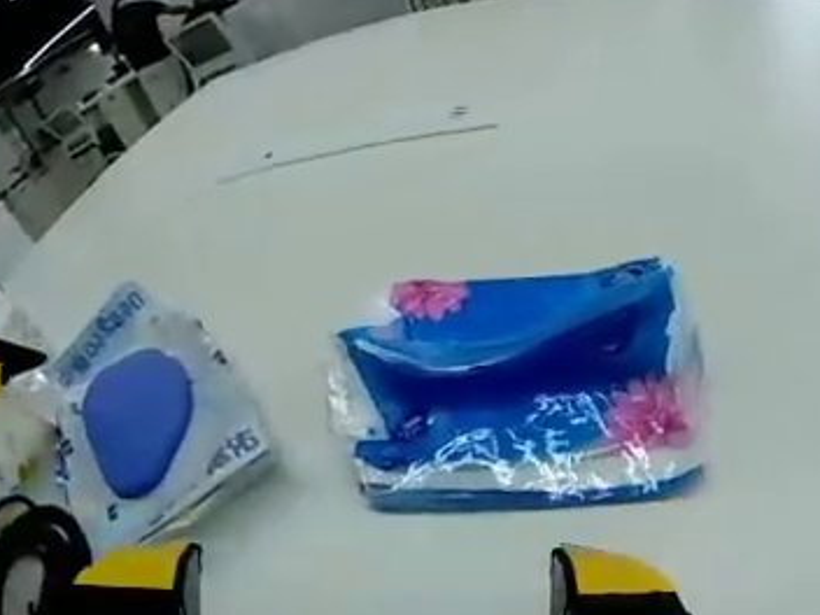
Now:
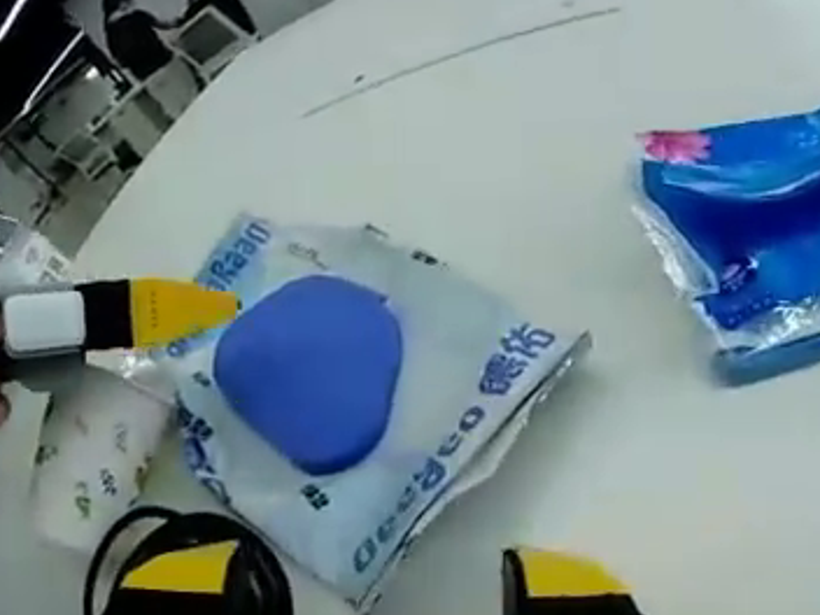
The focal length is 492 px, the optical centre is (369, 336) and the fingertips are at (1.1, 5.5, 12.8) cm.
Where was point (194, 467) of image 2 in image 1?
[57, 473]
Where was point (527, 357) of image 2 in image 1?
[234, 455]
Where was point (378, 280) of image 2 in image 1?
[192, 366]
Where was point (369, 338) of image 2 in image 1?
[171, 410]
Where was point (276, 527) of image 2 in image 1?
[88, 527]
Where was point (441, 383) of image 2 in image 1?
[198, 456]
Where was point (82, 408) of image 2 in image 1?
out of view
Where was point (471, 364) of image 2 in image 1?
[215, 448]
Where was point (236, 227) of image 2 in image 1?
[121, 291]
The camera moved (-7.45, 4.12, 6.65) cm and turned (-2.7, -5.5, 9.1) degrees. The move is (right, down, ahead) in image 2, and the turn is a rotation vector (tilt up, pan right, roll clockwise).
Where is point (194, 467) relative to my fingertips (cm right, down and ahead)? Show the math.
Match in image 1: (57, 473)
Lens distortion: too large to triangulate
Depth ≈ 20.4 cm
Right of the camera ≈ -7.8 cm
Down from the camera ≈ 5.8 cm
From the fingertips = (right, down, depth) − fingertips = (-7.8, 5.8, 20.4) − (1.1, 5.5, 12.8) = (-8.9, 0.3, 7.6) cm
If I closed now, would that point be between the fingertips? no
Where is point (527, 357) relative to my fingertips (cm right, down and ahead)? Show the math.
Match in image 1: (234, 455)
Lens distortion: small
Corrected for the turn = (234, 455) rotated by (2.7, 5.5, -9.1) degrees = (303, 444)
Shift in x = 303 − 527 = -224 px
Pixels from centre = 303 − 369 = -66 px
Depth = (focal length × move right − pixels from centre × move ahead) ÷ shift = (492 × (-7.45) − (-66) × 6.65) ÷ (-224) = (-3665.4 − (-438.9)) ÷ (-224) = -3226.5 ÷ (-224) = 14.4 cm
Right of the camera ≈ 4.8 cm
Down from the camera ≈ 0.6 cm
From the fingertips = (right, down, depth) − fingertips = (4.8, 0.6, 14.4) − (1.1, 5.5, 12.8) = (3.7, -4.9, 1.6) cm
If I closed now, would that point be between the fingertips? no
